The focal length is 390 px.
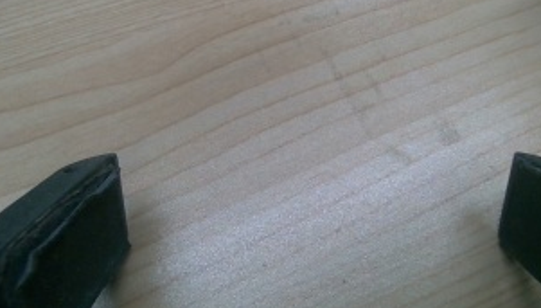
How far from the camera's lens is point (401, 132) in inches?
4.38

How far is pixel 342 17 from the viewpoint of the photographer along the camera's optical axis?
0.13 meters

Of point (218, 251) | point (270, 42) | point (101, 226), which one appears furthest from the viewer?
point (270, 42)

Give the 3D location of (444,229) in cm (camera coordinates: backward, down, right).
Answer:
(-10.0, 1.9, 4.5)

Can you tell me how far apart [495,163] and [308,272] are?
0.197ft

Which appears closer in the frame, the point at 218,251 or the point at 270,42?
the point at 218,251

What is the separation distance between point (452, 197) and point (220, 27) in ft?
0.29

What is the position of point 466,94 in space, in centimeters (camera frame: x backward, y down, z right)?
(-11.6, -1.8, 5.9)

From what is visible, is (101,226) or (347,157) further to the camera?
(347,157)

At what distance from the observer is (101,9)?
0.434ft

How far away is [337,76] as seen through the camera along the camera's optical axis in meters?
0.12

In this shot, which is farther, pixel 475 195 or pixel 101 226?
pixel 475 195

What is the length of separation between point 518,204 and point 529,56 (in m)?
0.07

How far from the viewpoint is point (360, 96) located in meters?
0.12

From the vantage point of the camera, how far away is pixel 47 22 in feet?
0.43

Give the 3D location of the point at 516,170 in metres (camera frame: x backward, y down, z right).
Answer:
(-0.081, 0.003, 0.052)

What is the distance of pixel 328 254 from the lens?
0.321 feet

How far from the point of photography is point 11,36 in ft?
0.42

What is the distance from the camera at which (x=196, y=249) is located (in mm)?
100

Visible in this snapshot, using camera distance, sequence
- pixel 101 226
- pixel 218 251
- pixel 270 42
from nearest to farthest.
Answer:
1. pixel 101 226
2. pixel 218 251
3. pixel 270 42

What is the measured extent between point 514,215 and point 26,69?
0.14 m

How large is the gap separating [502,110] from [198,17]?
10.0 centimetres

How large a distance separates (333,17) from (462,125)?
54 millimetres
